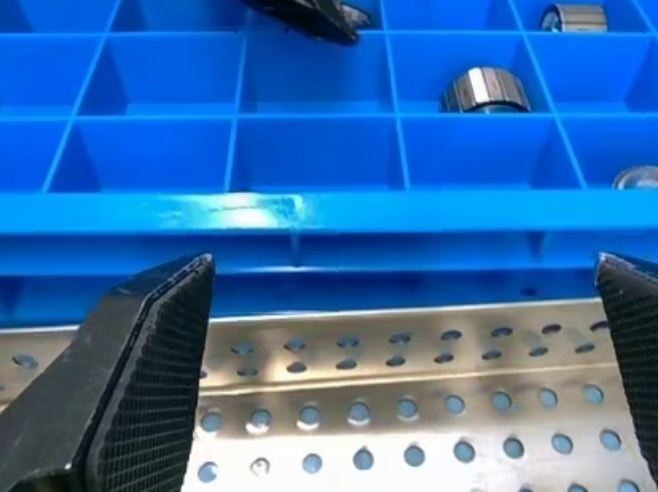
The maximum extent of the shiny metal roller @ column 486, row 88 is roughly 2.8cm.
